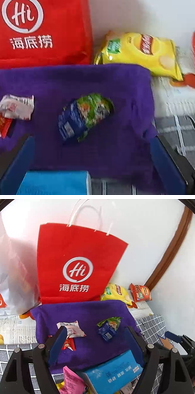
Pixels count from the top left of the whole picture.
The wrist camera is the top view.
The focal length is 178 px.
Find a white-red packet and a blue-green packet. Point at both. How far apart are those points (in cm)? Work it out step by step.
White-red packet: pixel (16, 107), depth ≈ 30.1 cm
Blue-green packet: pixel (85, 114), depth ≈ 27.1 cm
Gap across the image ≈ 12.7 cm
Depth gap = 30.1 - 27.1 = 3.0 cm
Straight-line distance = √(gap across the image² + depth gap²) = √(12.7² + 3.0²) = 13.0 cm
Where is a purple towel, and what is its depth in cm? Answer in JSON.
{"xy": [118, 90], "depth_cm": 33.8}
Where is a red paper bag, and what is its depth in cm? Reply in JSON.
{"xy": [35, 12], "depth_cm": 28.1}
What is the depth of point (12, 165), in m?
0.077
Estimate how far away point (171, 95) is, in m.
0.331
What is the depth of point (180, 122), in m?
0.280
